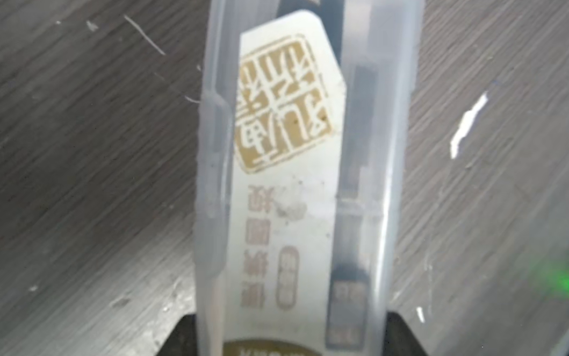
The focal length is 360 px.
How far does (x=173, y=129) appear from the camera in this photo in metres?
0.13

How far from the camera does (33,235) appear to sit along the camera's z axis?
118 mm

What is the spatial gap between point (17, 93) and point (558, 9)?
246mm

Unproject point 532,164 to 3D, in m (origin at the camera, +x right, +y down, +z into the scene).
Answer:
(0.133, -0.008, 0.195)

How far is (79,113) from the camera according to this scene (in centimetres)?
11.5

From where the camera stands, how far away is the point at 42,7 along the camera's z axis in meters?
0.10

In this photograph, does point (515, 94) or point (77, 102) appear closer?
point (77, 102)

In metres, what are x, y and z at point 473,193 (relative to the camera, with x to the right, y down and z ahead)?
(0.095, 0.006, 0.183)

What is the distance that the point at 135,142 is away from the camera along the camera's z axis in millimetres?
123

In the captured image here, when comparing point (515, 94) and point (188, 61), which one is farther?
point (515, 94)

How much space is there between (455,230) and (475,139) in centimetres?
4.3

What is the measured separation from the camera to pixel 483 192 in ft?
0.61

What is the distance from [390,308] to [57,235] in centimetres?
14.1

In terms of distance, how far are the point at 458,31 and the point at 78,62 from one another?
0.519 ft

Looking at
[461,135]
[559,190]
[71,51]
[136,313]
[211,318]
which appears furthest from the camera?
[559,190]

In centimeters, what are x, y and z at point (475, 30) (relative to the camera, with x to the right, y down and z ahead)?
(9.1, -6.6, 16.6)

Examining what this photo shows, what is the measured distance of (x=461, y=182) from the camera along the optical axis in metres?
0.18

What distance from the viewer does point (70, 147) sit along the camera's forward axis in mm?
116

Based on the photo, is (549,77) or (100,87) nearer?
(100,87)

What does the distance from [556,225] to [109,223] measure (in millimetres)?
231

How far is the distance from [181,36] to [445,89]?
0.12 metres

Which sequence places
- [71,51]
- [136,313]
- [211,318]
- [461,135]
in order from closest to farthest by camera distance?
[211,318] → [71,51] → [136,313] → [461,135]

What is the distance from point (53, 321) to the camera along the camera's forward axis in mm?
125
